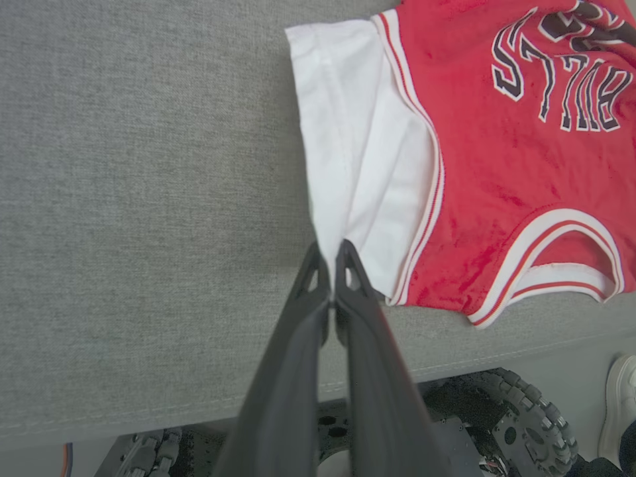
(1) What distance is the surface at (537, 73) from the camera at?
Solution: 8.5 inches.
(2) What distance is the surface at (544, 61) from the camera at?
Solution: 8.7 inches.
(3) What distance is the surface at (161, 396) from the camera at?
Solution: 6.1 inches.
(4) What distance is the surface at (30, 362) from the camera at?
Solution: 5.2 inches.
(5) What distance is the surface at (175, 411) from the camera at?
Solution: 6.3 inches.
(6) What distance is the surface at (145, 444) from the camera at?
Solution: 13.6 inches.
